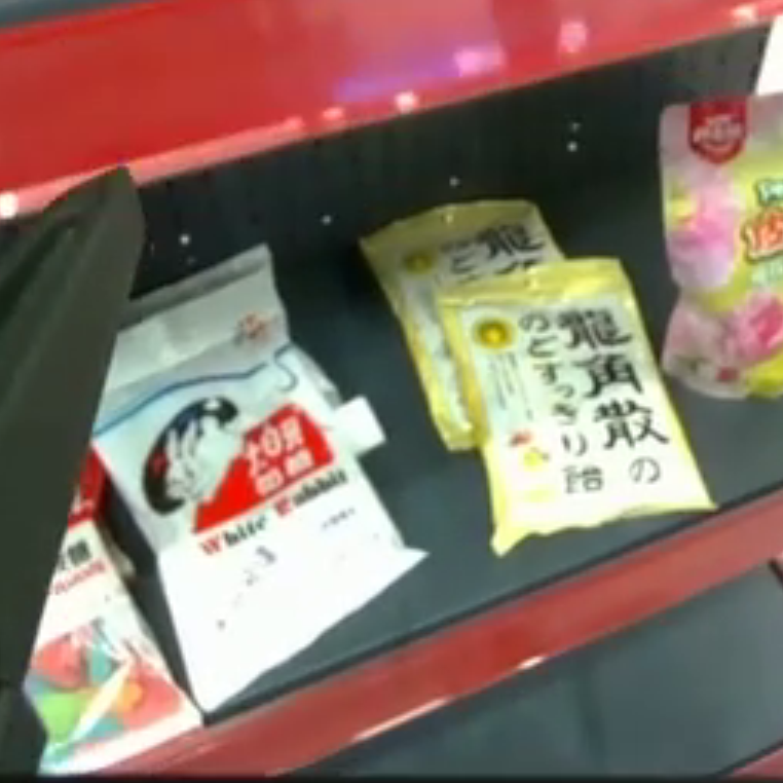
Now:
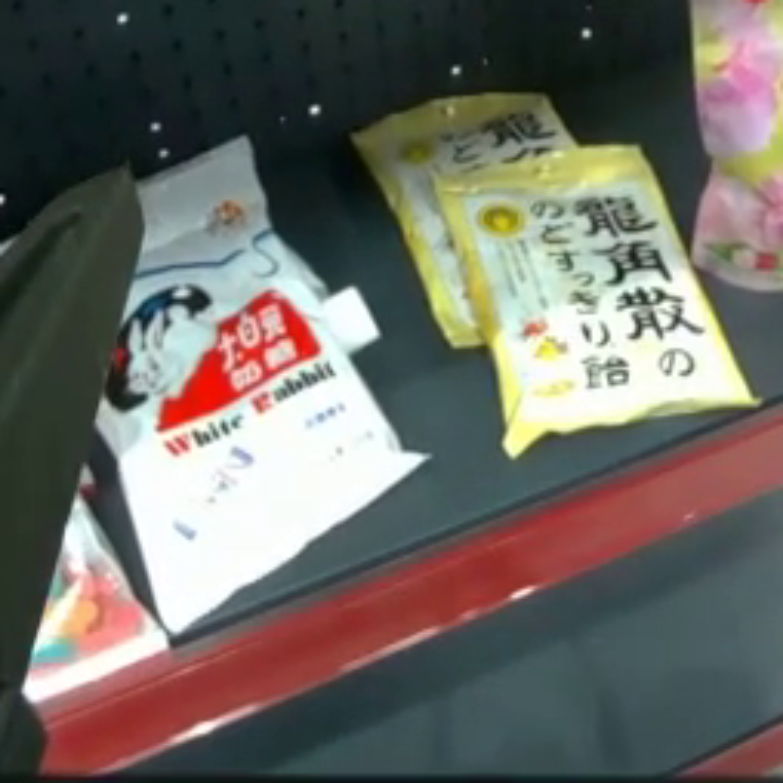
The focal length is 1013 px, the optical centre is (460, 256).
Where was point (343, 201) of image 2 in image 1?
[352, 305]
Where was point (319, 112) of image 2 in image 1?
[330, 221]
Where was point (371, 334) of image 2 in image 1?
[377, 438]
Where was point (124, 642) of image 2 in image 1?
[165, 719]
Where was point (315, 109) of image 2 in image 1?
[327, 219]
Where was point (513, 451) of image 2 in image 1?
[500, 550]
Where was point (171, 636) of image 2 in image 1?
[204, 714]
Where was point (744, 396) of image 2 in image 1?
[704, 500]
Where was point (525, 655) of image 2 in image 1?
[508, 701]
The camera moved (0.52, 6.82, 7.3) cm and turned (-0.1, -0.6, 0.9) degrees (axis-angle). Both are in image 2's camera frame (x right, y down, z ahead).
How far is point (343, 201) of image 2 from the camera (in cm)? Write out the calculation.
Same point in image 1: (352, 305)
Lens distortion: small
With the camera's turn undone = (352, 305) rotated by (0.1, 0.6, -0.9) degrees = (363, 305)
Shift in y = 305 − 201 = 104 px
Pixels from centre = 305 − 256 = 49 px
Depth = (focal length × move down − pixels from centre × move ahead) / shift = (1013 × 6.82 − 49 × 7.3) / 104 = (6908.66 − 357.7) / 104 = 6550.96 / 104 = 63.0 cm
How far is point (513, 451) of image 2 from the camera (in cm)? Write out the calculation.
Same point in image 1: (500, 550)
Lens distortion: small
With the camera's turn undone = (500, 550) rotated by (0.1, 0.6, -0.9) degrees = (515, 547)
Shift in y = 547 − 451 = 96 px
Pixels from centre = 547 − 256 = 291 px
Depth = (focal length × move down − pixels from centre × move ahead) / shift = (1013 × 6.82 − 291 × 7.3) / 96 = (6908.66 − 2124.3) / 96 = 4784.36 / 96 = 49.8 cm
